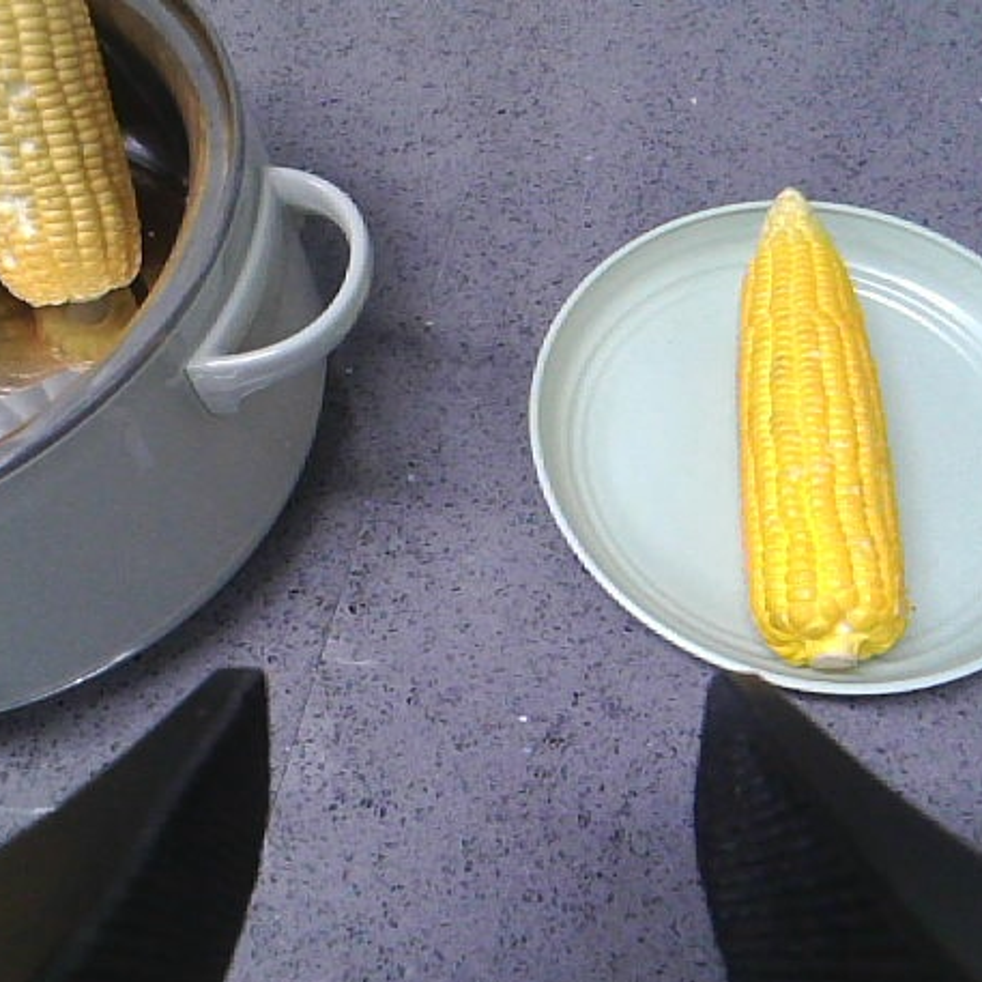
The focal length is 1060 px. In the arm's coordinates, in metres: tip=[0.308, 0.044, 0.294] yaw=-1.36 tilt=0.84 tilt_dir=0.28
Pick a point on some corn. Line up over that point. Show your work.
Corn: at (819, 506)
Going straight down, the gripper lands at: (534, 917)
Offset right in the picture: about 0.089 m
Offset up in the picture: about 0.115 m
Picture right, in the arm's axes = (cos(yaw), sin(yaw)) = (cos(-1.36), sin(-1.36)) = (0.209, -0.978)
Picture up, in the arm's axes = (-sin(yaw), cos(yaw)) = (0.978, 0.209)
Move = offset right * picture right + offset up * picture up = 0.089 * (0.209, -0.978) + 0.115 * (0.978, 0.209) = (0.131, -0.063) m
Goal = tip + move = (0.308, 0.044) + (0.131, -0.063) = (0.439, -0.019) m
Distance to move = sqrt(0.131^2 + (-0.063)^2) = 0.145 m
Already lined up (within 0.02 m)? 0.145 >= 0.02, so no
